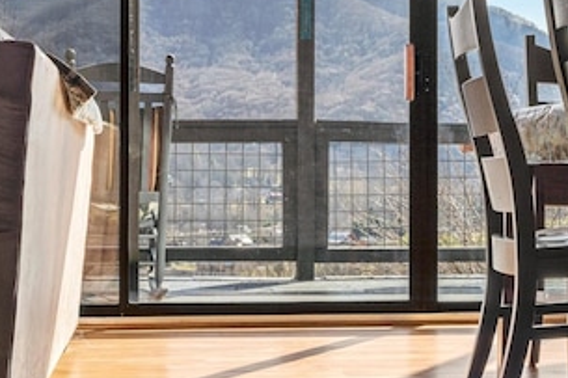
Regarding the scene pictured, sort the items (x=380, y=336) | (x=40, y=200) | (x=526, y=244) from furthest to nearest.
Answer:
(x=380, y=336) → (x=526, y=244) → (x=40, y=200)

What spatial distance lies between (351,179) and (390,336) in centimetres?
79

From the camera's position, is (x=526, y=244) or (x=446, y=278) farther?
(x=446, y=278)

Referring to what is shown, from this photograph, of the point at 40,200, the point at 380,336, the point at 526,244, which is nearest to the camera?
the point at 40,200

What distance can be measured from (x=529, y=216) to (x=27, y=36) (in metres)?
2.76

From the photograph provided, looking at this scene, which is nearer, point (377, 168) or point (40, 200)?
point (40, 200)

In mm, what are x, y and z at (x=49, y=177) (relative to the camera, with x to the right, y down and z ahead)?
(-503, -24, 2283)

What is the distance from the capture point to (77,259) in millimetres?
3448

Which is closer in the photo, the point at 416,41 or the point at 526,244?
the point at 526,244

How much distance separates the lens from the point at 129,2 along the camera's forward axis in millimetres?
4538

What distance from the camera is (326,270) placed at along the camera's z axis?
4633mm

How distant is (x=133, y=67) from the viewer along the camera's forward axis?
4553 mm

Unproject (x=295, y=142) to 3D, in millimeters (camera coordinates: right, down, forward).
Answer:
(49, -204, 4626)

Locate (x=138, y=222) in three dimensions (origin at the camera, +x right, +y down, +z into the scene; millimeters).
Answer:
(-617, 143, 4516)

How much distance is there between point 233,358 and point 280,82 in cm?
148

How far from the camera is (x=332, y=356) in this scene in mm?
3650

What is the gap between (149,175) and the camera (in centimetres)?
453

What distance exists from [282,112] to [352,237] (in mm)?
628

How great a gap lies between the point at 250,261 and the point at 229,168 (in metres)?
0.42

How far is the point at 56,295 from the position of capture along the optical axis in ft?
8.93

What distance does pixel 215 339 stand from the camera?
160 inches

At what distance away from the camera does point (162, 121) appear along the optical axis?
4.58 metres

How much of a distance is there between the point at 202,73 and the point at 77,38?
550 mm
